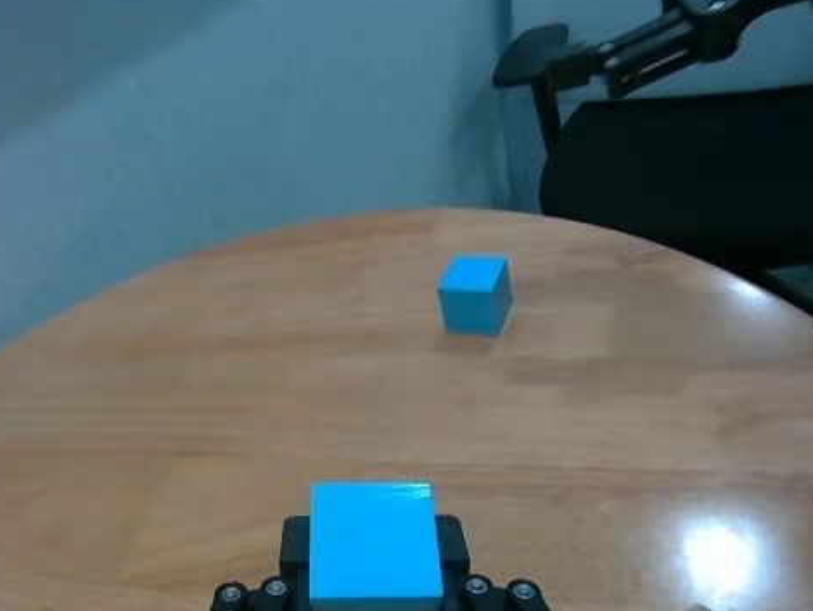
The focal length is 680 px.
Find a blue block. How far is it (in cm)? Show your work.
Pixel: (374, 530)
Edges: (310, 563), (440, 563)
Span in the image = 440 - 310 = 130 px
Real span ~ 2.8 cm
Distance = focal length * real span / span in the image = 680 * 2.8 / 130 = 14.6 cm
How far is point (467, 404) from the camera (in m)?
0.331
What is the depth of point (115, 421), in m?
0.399
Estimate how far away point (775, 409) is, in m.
0.281
